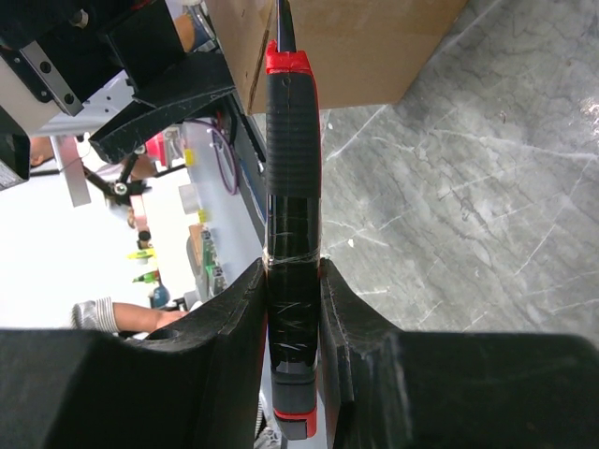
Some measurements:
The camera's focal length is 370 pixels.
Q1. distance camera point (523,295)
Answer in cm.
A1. 18.7 centimeters

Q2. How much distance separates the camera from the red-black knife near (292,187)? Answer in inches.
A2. 4.5 inches

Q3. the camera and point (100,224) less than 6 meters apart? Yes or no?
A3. yes

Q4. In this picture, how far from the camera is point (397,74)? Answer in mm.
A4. 214 millimeters

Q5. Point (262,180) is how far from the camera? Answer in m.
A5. 0.524 meters

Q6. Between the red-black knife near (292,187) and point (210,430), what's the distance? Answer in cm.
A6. 6.9 centimeters

